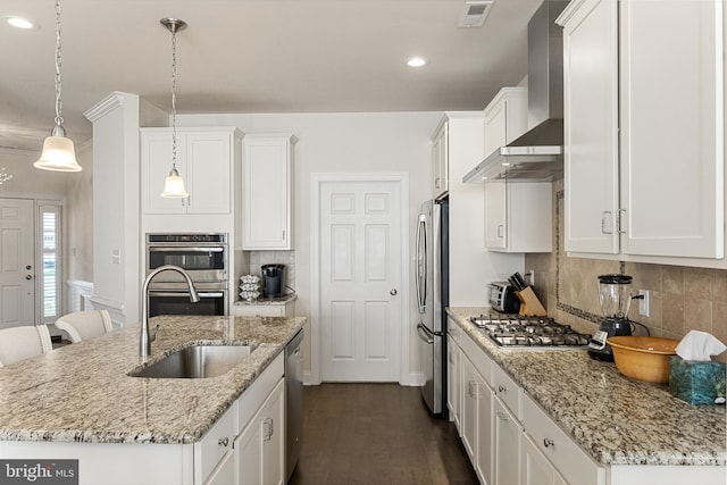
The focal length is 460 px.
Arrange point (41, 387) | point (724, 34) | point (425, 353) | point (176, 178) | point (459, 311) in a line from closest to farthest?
point (724, 34), point (41, 387), point (176, 178), point (459, 311), point (425, 353)

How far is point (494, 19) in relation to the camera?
2723 millimetres

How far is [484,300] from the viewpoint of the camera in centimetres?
359

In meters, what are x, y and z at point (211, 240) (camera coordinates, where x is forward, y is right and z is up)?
(4.20, -1.40, 0.02)

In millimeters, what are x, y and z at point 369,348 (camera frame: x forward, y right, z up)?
(4730, 65, -1098)

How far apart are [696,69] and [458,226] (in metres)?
2.41

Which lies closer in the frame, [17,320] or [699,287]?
[699,287]

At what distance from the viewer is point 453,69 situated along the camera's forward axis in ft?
11.6

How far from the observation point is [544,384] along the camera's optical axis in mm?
1632

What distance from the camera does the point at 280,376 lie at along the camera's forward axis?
2.32 metres

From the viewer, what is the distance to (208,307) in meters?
4.14

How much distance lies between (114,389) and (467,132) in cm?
296

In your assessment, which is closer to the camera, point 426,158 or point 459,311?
point 459,311

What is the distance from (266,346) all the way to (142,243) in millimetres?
2537

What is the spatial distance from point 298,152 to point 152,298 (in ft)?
6.49

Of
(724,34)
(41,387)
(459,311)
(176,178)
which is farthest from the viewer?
(459,311)

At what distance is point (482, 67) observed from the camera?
3473 millimetres

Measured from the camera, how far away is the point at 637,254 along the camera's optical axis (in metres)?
1.47

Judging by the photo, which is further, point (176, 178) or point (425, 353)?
point (425, 353)

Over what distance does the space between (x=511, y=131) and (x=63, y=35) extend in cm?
300

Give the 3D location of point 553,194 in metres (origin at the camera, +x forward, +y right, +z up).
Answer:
(3.07, 1.29, 0.32)

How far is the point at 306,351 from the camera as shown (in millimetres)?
4680

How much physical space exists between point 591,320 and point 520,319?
1.70 feet
